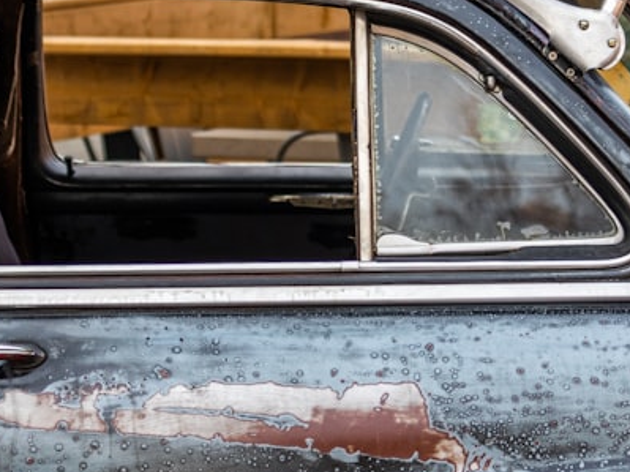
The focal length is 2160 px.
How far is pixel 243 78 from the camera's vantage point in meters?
6.37

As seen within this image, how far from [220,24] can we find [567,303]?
16.6 ft

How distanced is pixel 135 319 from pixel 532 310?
1.96 ft

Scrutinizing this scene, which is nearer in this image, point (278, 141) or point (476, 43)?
point (476, 43)

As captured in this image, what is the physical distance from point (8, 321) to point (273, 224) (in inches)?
48.1

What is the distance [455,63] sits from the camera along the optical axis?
3.27m

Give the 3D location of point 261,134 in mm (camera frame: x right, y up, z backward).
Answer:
(-224, 423, -9081)

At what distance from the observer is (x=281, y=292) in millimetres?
3249

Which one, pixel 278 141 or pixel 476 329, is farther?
pixel 278 141

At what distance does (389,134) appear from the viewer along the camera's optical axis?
3.29m

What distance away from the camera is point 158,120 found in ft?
21.2

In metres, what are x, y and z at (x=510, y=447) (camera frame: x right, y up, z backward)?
(0.29, -0.31, -3.18)

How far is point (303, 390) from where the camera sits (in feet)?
10.5

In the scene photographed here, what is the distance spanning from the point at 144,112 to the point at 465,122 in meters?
3.19

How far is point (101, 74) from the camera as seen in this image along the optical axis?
249 inches

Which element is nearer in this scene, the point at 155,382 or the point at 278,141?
the point at 155,382

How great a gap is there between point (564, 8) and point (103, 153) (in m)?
4.16

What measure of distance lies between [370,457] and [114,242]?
1.42 m

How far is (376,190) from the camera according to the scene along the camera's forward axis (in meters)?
3.31

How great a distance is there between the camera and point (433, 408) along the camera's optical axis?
10.5 ft

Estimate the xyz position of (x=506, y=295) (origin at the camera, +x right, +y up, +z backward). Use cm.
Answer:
(29, -9, -325)
